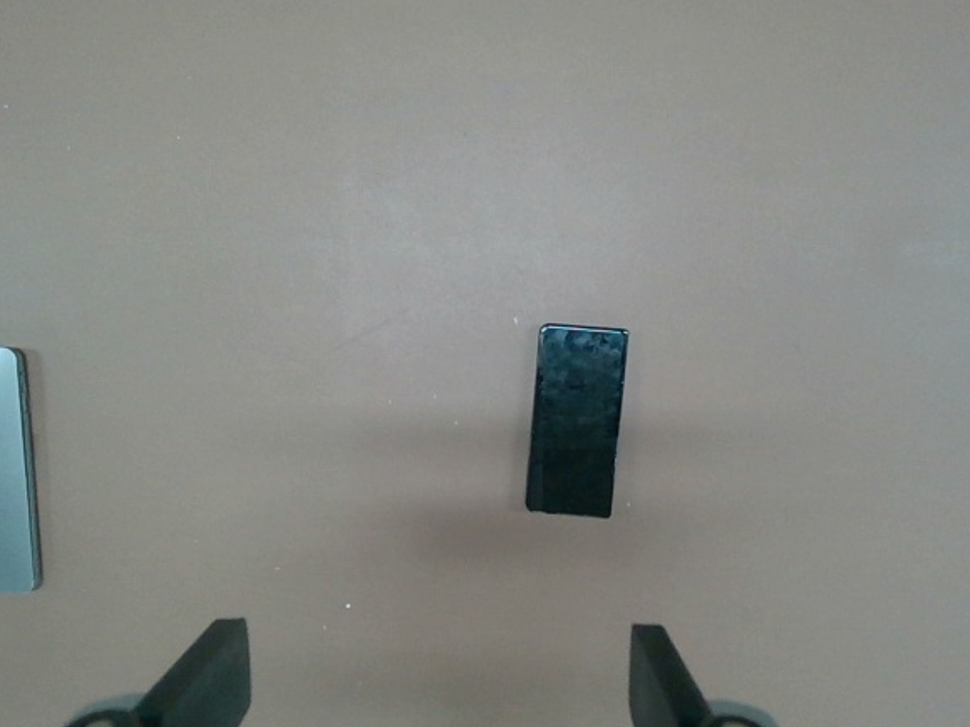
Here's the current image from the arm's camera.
Input: Does aligning the hand with the phone at 578,359 involve moving right? Reply YES or NO.
Output: YES
